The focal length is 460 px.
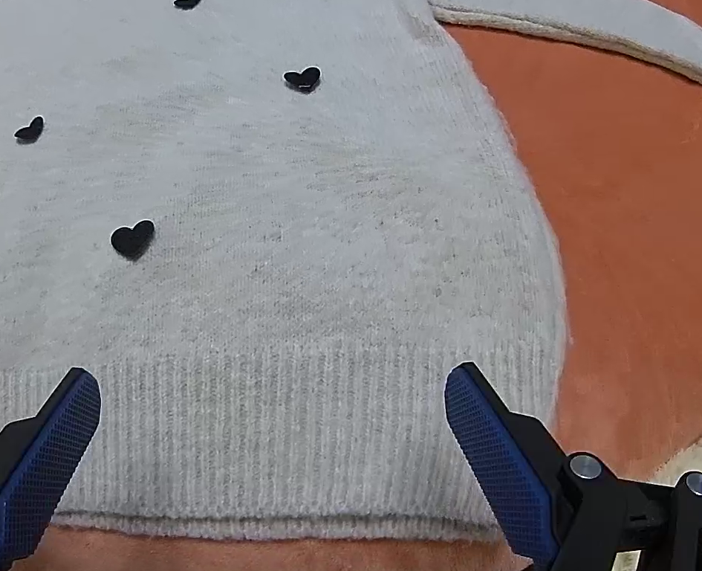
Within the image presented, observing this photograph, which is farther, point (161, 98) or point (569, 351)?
point (161, 98)

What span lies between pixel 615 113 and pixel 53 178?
14.10 inches

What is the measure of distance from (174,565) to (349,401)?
97 millimetres

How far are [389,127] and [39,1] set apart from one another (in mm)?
343

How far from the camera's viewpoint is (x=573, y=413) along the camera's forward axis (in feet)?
0.61

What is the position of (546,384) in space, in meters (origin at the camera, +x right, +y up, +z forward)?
(0.081, -0.041, 0.174)

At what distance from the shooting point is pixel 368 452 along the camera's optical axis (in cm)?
16.4

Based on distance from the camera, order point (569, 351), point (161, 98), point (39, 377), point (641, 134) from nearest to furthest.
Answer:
point (39, 377)
point (569, 351)
point (161, 98)
point (641, 134)

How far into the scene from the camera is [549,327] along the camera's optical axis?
0.18 metres

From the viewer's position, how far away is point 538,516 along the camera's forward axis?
71mm

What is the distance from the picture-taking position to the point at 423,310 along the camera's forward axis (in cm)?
18.5

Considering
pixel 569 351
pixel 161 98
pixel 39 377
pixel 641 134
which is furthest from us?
pixel 641 134

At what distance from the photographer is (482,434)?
0.10 m

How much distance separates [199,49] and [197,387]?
0.684ft

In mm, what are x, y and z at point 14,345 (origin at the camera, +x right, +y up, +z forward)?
(-147, -30, 163)

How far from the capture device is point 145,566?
14.6 cm

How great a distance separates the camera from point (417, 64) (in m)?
0.25

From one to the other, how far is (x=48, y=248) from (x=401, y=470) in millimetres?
185

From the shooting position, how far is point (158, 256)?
0.615ft

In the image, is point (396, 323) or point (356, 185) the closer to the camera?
point (396, 323)

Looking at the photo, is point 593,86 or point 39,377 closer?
point 39,377

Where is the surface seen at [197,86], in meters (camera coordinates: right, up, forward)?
(-0.085, 0.113, 0.235)

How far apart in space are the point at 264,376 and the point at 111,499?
8.0 cm
